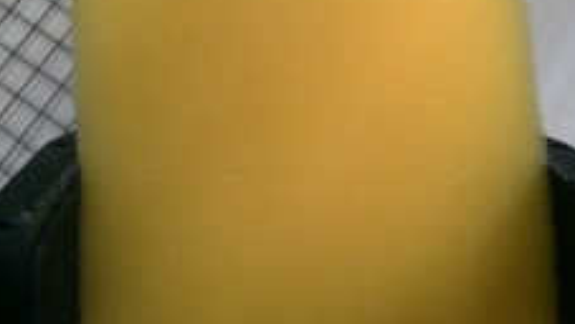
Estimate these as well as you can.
The surface at (404, 299) lies at roughly 8.0 cm from the camera.
As far as I can tell, the surface at (566, 160) is 8.7 cm from the camera.
The estimated distance from the surface at (566, 160) to the surface at (252, 110) is 4.9 cm.
The camera is separated from the surface at (520, 97) by 8.3 cm.
From the lens, the surface at (252, 110) is about 7.8 cm away.
The range from the camera to the surface at (490, 193) is 8.1 cm.
From where the picture was taken, the surface at (477, 44) is about 8.1 cm away.
The surface at (122, 259) appears at a camera distance of 7.8 cm.
